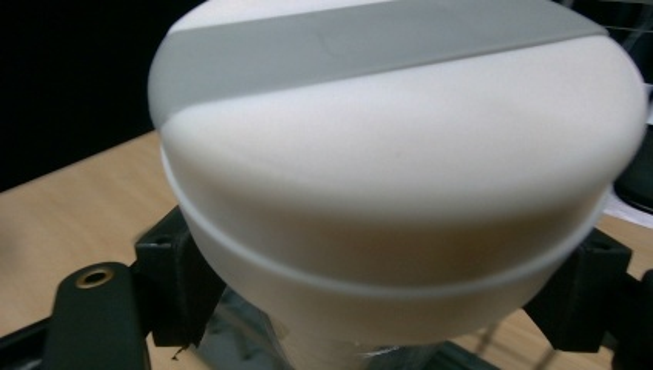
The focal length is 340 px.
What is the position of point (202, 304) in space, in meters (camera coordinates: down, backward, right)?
(0.027, -0.076, -0.028)

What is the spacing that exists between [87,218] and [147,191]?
2.53 inches

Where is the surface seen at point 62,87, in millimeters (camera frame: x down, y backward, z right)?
(-158, -539, -428)

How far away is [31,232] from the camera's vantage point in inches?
13.67

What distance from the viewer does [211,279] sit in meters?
0.08

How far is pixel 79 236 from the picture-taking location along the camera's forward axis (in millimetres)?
339

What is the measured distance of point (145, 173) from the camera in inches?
16.52

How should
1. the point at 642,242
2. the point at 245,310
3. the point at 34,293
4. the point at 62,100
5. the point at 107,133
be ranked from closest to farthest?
1. the point at 245,310
2. the point at 34,293
3. the point at 642,242
4. the point at 62,100
5. the point at 107,133

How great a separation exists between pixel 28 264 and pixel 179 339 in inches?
13.89

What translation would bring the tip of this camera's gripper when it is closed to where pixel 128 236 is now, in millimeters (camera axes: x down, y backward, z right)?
(45, -221, -206)

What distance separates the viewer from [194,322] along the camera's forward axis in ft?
0.24

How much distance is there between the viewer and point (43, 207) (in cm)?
37.6

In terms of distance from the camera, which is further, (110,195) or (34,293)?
(110,195)

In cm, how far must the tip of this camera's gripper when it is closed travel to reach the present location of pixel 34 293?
33.2

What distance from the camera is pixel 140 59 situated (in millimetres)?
627

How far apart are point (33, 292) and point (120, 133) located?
41.6 cm

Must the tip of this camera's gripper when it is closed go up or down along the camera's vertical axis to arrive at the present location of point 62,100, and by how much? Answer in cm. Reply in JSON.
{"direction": "up", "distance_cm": 14.4}

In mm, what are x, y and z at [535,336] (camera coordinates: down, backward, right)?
(115, -251, 158)

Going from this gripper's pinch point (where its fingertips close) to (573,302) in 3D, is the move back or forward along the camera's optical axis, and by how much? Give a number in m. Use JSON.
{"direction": "back", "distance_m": 0.044}

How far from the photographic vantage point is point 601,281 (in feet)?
0.22

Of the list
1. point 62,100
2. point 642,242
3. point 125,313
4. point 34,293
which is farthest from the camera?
point 62,100

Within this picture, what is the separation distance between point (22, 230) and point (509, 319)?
0.47 meters

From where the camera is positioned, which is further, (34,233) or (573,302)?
(34,233)

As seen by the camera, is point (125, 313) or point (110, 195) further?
point (110, 195)

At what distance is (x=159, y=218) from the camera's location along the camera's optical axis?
1.159ft
